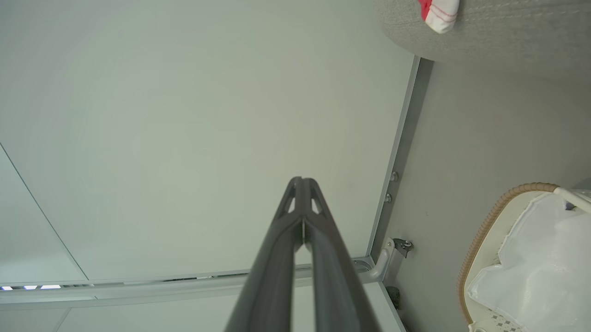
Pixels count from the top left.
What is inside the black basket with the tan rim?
The basket is white; it has a white liner.

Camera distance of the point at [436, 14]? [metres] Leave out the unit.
0.185

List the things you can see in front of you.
Gripper, pale panels, metal frame, lined basket, grey rounded surface, red and white cloth-like item.

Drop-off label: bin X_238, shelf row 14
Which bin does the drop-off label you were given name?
The label names bin X_238.

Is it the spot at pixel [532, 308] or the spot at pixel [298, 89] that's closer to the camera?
spot at pixel [532, 308]

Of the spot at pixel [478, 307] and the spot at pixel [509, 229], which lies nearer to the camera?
spot at pixel [509, 229]

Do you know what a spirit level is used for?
It is used to check whether a surface is perfectly horizontal or vertical.

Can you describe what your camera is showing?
A dark gripper points towards large pale panels in a metal frame, with a lined basket and a rounded grey surface with a red and white item on it off to the right.

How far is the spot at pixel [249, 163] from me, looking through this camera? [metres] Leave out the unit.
0.750

